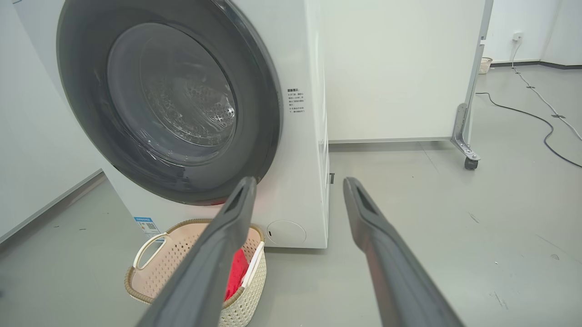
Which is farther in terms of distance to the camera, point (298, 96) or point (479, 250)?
point (479, 250)

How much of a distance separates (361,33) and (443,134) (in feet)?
1.764

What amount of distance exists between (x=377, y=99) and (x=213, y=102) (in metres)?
0.690

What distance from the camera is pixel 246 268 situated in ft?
1.634

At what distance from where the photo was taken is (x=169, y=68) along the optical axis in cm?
43.0

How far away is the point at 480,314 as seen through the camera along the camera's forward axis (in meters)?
0.419

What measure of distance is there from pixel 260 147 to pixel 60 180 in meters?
1.033

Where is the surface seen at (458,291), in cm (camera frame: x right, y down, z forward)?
(36.2, 28.0, 46.5)

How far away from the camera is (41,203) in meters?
0.823

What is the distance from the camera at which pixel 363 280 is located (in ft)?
1.684

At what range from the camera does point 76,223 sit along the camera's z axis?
33.40 inches

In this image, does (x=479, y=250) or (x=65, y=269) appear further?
(x=65, y=269)

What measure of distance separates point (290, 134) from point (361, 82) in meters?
0.592

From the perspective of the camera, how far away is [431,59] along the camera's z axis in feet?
2.577

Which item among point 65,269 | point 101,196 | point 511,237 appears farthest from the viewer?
point 101,196

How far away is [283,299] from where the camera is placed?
49.8 cm

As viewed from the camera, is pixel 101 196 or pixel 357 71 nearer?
pixel 357 71

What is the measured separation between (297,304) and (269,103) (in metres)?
0.426

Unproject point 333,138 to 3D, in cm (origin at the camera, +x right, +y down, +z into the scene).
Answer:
(20.3, -10.8, 103.1)

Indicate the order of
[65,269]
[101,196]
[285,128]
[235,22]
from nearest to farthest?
[235,22]
[285,128]
[65,269]
[101,196]

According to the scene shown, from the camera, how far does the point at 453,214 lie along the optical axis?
659 millimetres

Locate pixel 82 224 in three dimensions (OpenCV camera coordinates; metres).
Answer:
(-0.805, 0.243, 0.842)

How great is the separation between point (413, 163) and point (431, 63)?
1.254 ft
